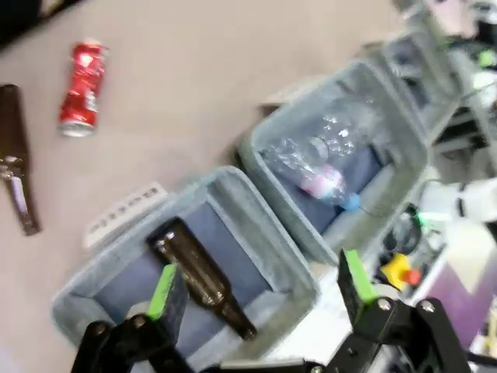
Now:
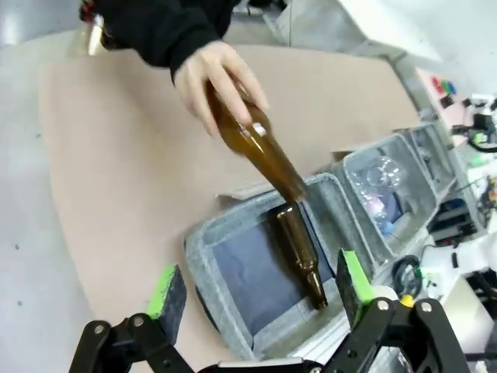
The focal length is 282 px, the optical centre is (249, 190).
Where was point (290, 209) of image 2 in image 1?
[171, 235]
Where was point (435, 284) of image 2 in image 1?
[438, 232]
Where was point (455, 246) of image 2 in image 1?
[462, 188]
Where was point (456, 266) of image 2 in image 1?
[463, 215]
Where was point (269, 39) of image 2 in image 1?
out of view
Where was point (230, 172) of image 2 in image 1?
[96, 193]
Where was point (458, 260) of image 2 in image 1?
[466, 208]
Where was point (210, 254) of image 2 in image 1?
[92, 303]
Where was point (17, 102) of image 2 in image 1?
out of view
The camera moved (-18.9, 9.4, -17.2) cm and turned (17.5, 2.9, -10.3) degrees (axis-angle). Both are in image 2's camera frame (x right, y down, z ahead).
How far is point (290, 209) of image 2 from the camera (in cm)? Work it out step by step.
Match in image 1: (171, 235)
Lens distortion: small
With the camera's turn undone = (171, 235) rotated by (-17.5, -2.9, 10.3) degrees = (131, 314)
Parallax in x = 131 - 290 = -159 px
Pixels from centre = 131 - 249 = -118 px
Depth = (focal length * move right - pixels from centre * move ahead) / parallax = (282 * (-18.9) - (-118) * (-17.2)) / (-159) = (-5329.8 - 2029.6) / (-159) = -7359.4 / (-159) = 46.3 cm
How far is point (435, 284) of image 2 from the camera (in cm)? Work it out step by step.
Match in image 1: (438, 232)
Lens distortion: too large to triangulate
Estimated depth ≈ 85.4 cm
